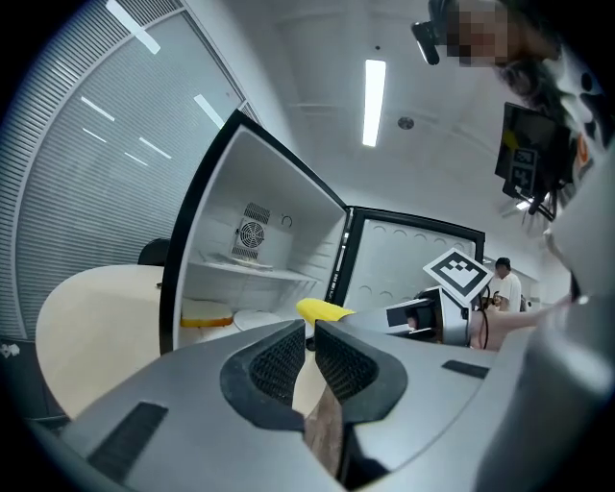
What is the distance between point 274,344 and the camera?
7.2cm

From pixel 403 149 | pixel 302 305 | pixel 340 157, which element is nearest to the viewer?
pixel 302 305

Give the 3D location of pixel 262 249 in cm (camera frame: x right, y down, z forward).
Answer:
(-15.6, 1.0, 47.9)

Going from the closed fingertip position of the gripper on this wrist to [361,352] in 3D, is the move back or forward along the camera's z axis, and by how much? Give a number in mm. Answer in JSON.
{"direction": "back", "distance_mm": 49}

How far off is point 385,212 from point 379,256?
0.129 meters

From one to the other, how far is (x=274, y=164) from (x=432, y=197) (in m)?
3.138

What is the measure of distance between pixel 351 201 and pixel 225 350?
2.931m

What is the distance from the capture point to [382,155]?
2.488 metres

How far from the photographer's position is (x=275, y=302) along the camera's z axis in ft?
1.737

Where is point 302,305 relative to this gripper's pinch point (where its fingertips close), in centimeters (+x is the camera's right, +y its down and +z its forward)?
(-1.7, 2.9, 8.5)

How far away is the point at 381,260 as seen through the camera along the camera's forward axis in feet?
1.243

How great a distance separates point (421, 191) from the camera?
88.87 inches

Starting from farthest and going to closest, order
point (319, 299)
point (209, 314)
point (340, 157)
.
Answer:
point (340, 157) → point (319, 299) → point (209, 314)

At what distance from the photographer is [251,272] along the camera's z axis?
29.9 cm

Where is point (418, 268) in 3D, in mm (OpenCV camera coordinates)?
(296, 60, 335)

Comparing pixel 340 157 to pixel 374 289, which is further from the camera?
pixel 340 157

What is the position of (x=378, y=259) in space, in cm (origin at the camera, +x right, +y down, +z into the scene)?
(19.4, 3.8, 38.2)

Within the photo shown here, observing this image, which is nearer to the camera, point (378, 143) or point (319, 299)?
point (319, 299)

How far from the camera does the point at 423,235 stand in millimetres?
344

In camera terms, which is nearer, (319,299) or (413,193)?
(319,299)

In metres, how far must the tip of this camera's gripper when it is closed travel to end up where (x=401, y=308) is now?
0.084

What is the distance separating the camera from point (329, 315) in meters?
0.167

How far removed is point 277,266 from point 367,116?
6.525ft

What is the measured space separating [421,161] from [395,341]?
137.30 inches

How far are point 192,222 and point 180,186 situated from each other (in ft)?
2.866

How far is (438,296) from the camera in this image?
11.4cm

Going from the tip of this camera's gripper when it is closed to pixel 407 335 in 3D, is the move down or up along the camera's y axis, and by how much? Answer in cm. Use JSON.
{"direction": "down", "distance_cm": 3.1}
